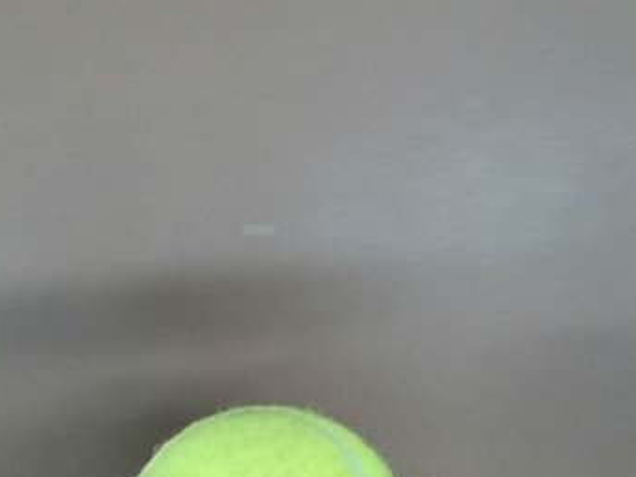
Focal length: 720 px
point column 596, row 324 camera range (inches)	11.8
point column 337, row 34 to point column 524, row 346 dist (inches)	6.0
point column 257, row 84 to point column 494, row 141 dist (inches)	4.0
